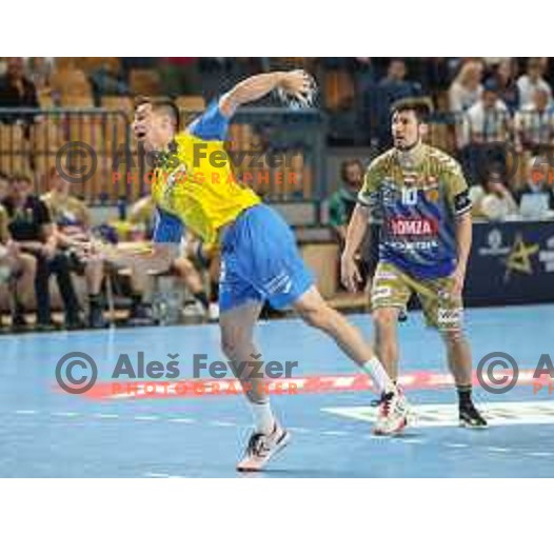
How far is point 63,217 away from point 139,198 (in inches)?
72.0

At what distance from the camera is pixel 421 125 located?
1185 cm

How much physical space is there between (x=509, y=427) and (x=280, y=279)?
2.63 meters

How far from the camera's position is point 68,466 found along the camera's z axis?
10774 millimetres

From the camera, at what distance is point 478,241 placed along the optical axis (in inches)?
792

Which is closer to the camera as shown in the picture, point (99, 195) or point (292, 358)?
point (292, 358)

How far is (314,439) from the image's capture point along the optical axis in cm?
1179

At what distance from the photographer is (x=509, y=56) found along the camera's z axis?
919 inches

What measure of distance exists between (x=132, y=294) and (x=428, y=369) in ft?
15.8

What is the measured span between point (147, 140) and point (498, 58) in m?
14.0

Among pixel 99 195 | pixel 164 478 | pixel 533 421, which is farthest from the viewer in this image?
pixel 99 195

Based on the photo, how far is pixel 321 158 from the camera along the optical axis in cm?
2184

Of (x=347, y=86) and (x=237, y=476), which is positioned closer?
(x=237, y=476)

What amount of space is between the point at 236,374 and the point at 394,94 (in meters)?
11.8

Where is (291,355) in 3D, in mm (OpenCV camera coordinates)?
(124, 684, 16581)

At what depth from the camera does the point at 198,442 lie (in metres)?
11.8

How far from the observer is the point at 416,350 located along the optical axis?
1692cm

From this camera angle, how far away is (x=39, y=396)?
14.0m

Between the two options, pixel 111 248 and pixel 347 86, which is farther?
pixel 347 86

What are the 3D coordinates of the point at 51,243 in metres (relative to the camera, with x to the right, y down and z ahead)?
(-2.18, -0.32, 18.33)

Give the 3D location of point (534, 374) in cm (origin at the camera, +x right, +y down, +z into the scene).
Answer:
(204, 77, 1507)

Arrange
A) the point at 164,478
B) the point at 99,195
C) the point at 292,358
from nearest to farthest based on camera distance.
the point at 164,478, the point at 292,358, the point at 99,195

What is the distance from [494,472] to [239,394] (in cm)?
416
